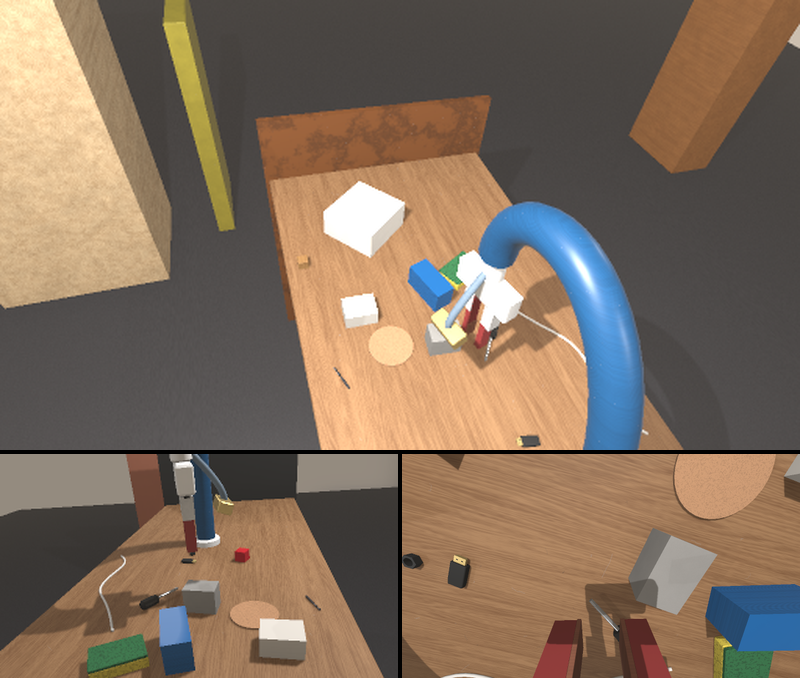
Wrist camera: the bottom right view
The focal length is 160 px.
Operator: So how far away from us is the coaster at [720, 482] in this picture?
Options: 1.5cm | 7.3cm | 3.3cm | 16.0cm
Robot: 16.0cm
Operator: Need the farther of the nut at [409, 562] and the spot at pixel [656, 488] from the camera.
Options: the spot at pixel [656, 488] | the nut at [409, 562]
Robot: the nut at [409, 562]
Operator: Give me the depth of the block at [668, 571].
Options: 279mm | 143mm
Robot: 143mm
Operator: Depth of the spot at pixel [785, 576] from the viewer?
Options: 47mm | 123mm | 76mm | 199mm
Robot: 199mm
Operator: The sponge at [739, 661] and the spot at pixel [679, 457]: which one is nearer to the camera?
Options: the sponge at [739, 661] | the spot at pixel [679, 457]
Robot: the spot at pixel [679, 457]
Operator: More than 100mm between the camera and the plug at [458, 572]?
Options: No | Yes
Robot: Yes
